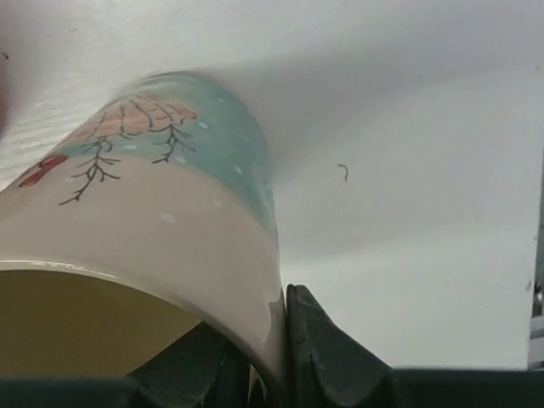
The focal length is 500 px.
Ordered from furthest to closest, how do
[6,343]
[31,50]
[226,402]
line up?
[31,50] → [6,343] → [226,402]

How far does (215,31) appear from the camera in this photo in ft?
0.656

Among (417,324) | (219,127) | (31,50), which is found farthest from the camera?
(417,324)

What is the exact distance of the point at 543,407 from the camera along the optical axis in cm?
3.2

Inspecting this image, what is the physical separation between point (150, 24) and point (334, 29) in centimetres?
7.2

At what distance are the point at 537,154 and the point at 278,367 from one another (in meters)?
0.185

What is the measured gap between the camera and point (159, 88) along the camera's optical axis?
18.5cm

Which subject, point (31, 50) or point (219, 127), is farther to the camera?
point (31, 50)

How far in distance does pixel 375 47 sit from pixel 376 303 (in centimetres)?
13.3

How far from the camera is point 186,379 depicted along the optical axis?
0.077 metres

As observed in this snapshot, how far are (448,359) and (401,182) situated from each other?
0.406ft

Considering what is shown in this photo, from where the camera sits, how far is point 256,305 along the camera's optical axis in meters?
0.102

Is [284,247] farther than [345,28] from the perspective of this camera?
Yes

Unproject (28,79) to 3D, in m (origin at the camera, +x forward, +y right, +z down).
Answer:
(0.206, -0.099, -0.050)

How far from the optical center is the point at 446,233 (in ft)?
0.813

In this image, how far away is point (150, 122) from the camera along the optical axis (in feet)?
0.467

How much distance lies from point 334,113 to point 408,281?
10.1 centimetres

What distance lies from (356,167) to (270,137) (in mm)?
42

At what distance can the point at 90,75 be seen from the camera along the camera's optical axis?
206 millimetres

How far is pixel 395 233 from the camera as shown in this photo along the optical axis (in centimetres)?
24.7

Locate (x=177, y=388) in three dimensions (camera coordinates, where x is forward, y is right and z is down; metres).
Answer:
(0.072, -0.014, 0.027)

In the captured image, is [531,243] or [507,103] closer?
[507,103]

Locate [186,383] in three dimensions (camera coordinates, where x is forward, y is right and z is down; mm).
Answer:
(74, -13, 27)
